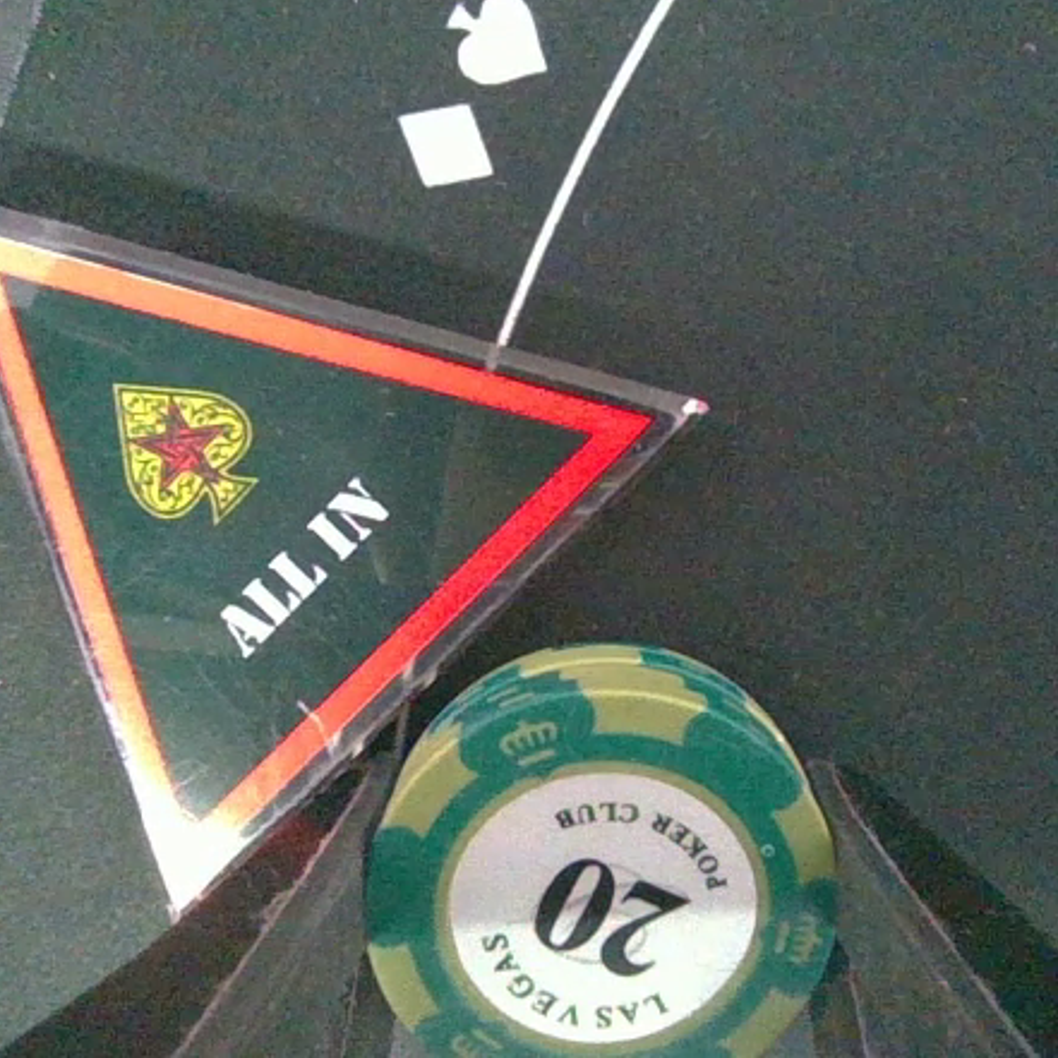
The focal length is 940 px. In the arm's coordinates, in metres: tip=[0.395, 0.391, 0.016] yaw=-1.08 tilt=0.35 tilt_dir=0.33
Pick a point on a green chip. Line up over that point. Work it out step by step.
Green chip: pixel (600, 855)
Where the gripper would land: (600, 812)
Offset right in the image: about -0.001 m
Offset up in the image: about 0.003 m
Image right, in the arm's axes = (cos(yaw), sin(yaw)) = (cos(-1.08), sin(-1.08)) = (0.471, -0.882)
Image up, in the arm's axes = (-sin(yaw), cos(yaw)) = (0.882, 0.471)
Move = offset right * image right + offset up * image up = -0.001 * (0.471, -0.882) + 0.003 * (0.882, 0.471) = (0.002, 0.002) m
Goal = tip + move = (0.395, 0.391) + (0.002, 0.002) = (0.397, 0.393) m
Distance to move = sqrt(0.002^2 + 0.002^2) = 0.003 m
Lined up before moving (within 0.02 m)? 0.003 < 0.02, so yes
